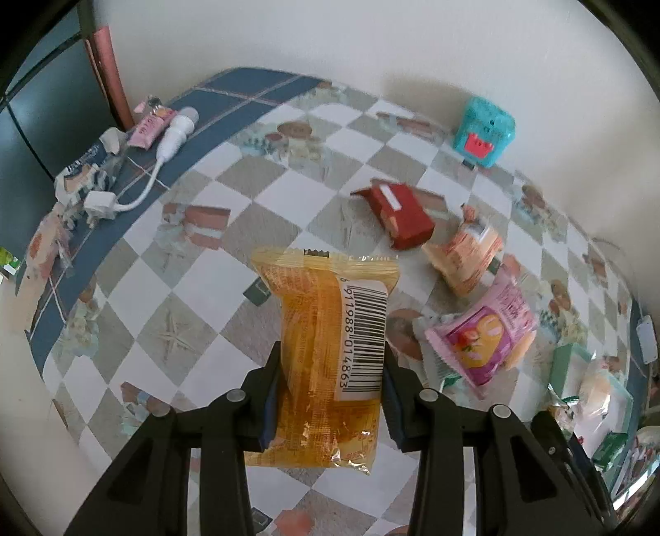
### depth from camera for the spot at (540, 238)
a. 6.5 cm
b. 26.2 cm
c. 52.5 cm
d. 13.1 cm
b

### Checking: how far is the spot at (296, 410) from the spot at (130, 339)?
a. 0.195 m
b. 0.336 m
a

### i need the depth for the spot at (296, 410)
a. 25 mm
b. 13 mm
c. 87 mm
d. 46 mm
c

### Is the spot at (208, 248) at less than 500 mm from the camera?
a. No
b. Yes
b

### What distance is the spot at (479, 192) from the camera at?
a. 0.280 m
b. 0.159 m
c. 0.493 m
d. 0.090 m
a

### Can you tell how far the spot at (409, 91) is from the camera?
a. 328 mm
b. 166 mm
a

